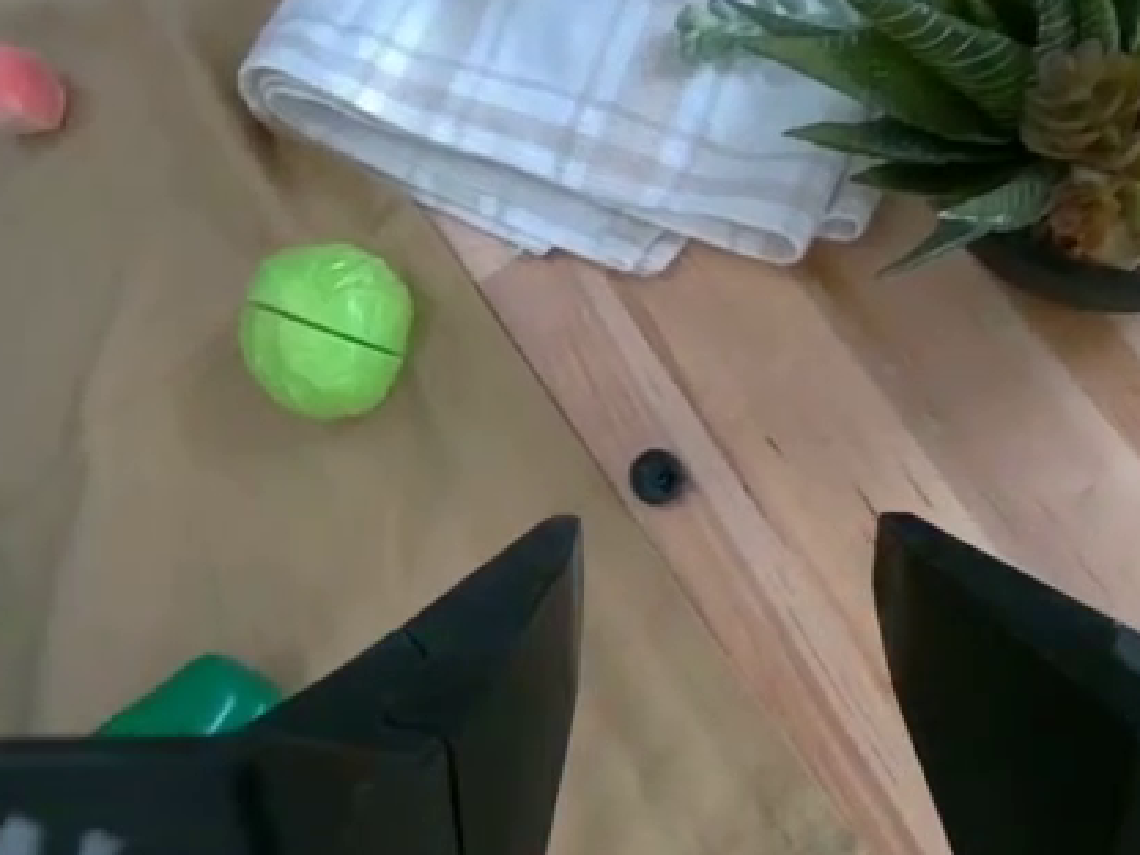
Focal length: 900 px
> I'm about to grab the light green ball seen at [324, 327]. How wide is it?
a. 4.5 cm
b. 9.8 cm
a
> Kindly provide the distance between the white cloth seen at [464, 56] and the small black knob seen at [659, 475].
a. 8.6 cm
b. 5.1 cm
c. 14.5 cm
c
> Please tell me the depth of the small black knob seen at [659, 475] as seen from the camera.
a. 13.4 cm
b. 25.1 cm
b
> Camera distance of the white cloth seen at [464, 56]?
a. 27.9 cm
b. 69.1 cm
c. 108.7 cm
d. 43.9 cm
a
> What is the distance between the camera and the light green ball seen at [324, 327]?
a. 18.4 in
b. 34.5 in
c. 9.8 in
c
